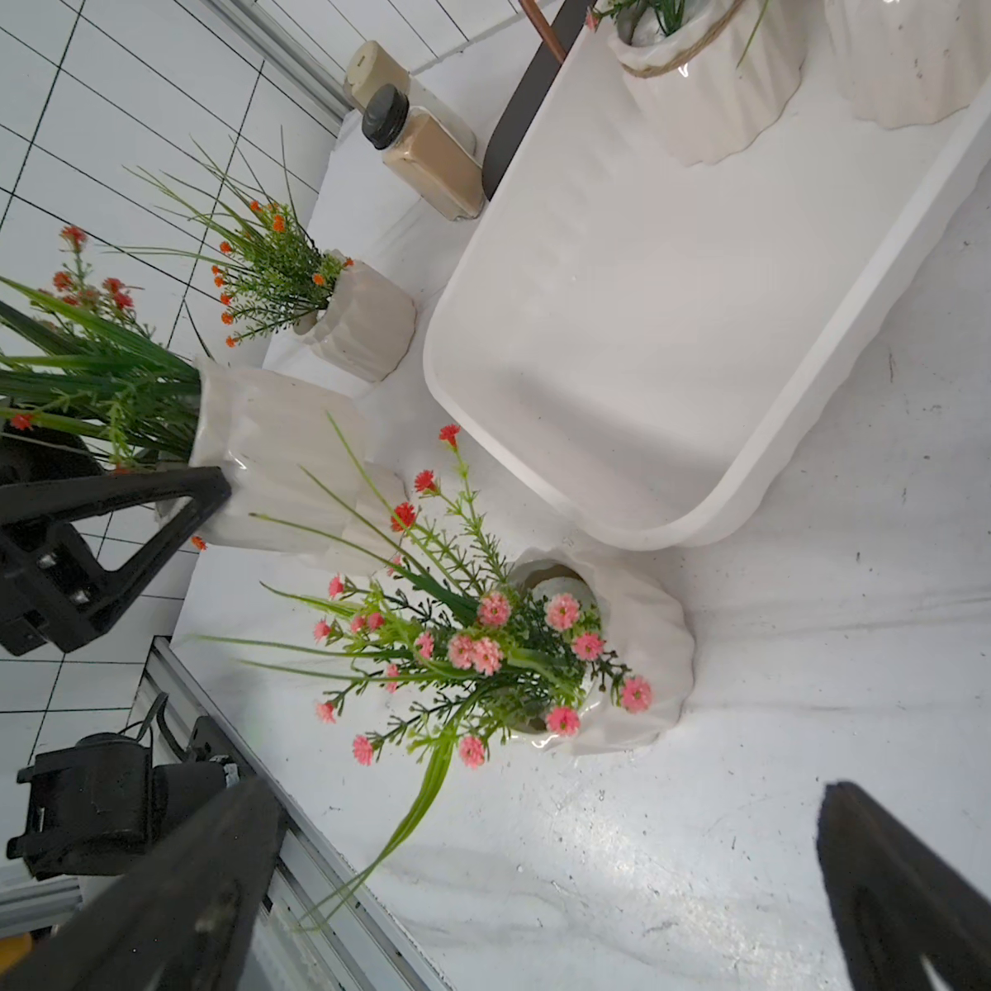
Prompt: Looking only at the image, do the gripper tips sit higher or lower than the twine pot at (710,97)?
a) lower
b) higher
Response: a

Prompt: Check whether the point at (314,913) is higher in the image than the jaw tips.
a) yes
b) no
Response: b

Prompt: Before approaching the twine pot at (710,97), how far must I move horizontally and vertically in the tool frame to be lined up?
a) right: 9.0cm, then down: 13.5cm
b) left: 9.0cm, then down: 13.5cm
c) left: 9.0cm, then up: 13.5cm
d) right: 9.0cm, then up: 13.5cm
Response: d

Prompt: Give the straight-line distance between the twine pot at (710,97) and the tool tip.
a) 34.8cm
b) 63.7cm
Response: a

